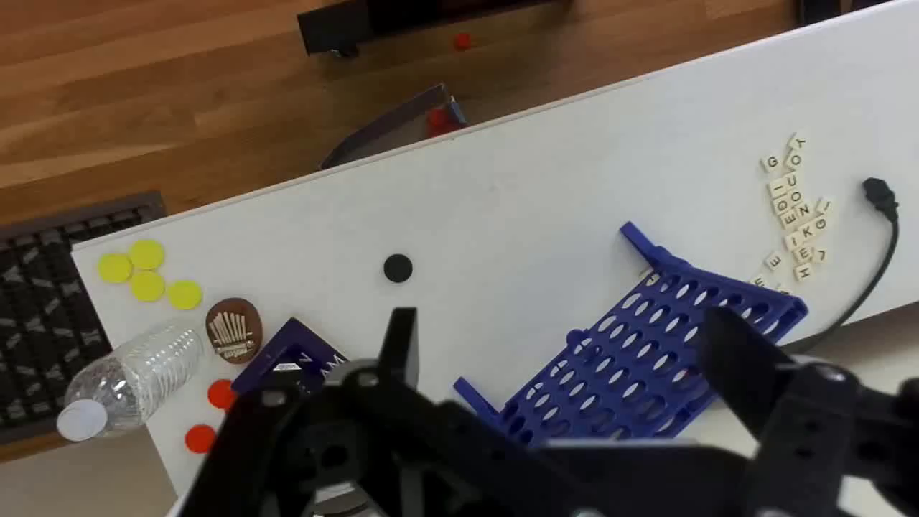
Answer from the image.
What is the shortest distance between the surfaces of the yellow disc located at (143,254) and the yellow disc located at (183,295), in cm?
2.3 cm
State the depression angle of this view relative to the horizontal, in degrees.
80°
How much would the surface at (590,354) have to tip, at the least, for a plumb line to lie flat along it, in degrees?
1°
